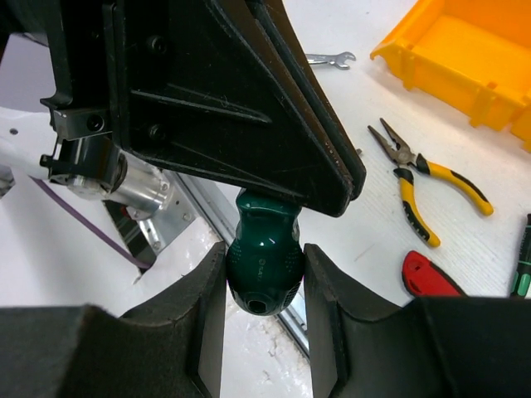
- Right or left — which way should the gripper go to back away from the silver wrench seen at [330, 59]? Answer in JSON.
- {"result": "left"}
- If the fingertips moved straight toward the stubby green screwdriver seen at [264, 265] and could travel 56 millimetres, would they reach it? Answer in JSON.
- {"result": true}
